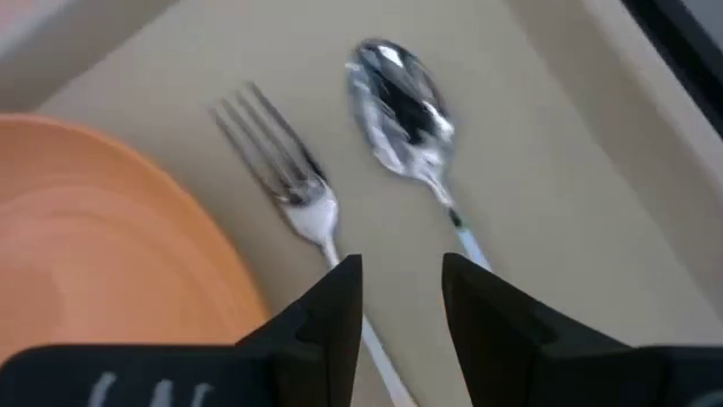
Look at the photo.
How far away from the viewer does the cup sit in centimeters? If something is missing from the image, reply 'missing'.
missing
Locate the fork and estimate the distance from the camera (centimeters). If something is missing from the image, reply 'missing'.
(277,169), 15.3 centimetres
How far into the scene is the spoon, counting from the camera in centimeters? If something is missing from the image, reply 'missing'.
about 13.8 centimetres
